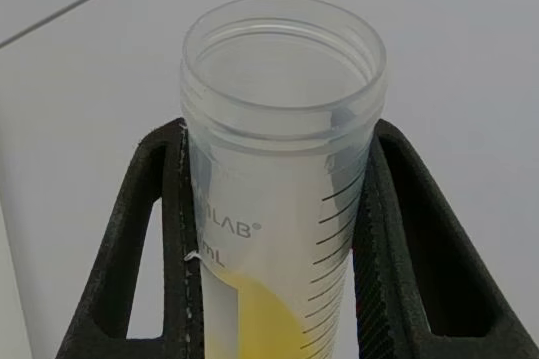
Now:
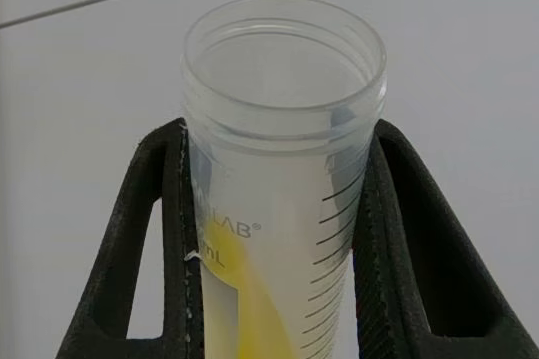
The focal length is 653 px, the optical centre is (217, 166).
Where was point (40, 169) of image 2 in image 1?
[41, 187]
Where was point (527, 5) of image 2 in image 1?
out of view
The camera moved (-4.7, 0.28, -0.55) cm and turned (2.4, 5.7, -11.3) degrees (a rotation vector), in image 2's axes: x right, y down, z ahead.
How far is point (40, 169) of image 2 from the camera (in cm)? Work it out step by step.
Same point in image 1: (41, 187)
Lens distortion: small
With the camera's turn undone = (41, 187) rotated by (-2.4, -5.7, 11.3) degrees = (-34, 173)
Disparity in x = -34 - 40 = -74 px
Pixels from centre = -34 - 217 = -251 px
Depth = (focal length * move right - pixels from centre * move ahead) / disparity = (653 * (-4.7) - (-251) * (-0.55)) / (-74) = (-3069.1 - 138.05) / (-74) = -3207.15 / (-74) = 43.3 cm
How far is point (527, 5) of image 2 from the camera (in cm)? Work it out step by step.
Same point in image 1: out of view, so can't triangulate
Depth by eye: about 38.7 cm
